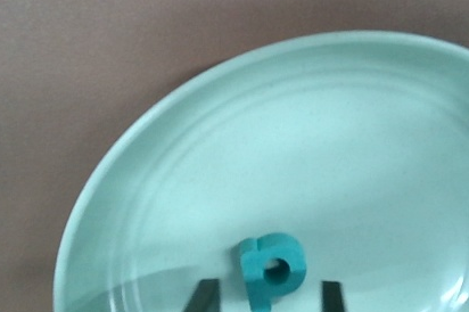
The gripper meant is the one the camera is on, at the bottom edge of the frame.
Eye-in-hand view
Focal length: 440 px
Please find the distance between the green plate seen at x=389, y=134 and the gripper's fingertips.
About 7.8 centimeters
